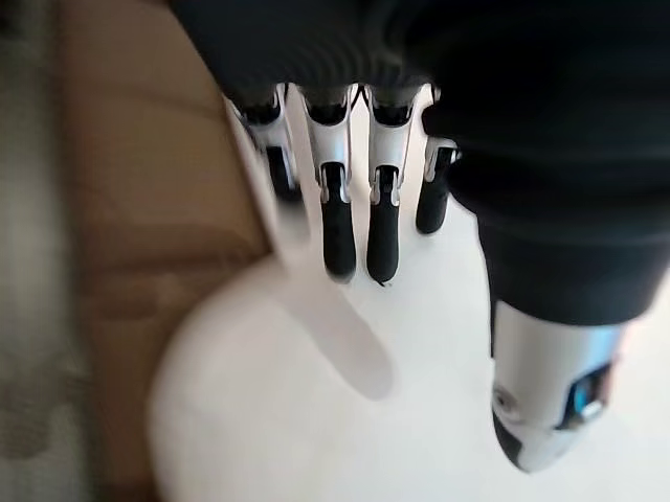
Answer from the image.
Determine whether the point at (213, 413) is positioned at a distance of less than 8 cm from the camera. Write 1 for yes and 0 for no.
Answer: 0
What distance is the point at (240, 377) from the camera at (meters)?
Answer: approximately 0.170 m
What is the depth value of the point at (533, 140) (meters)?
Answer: approximately 0.051 m
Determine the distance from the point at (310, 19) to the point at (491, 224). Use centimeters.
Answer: approximately 5.3 cm
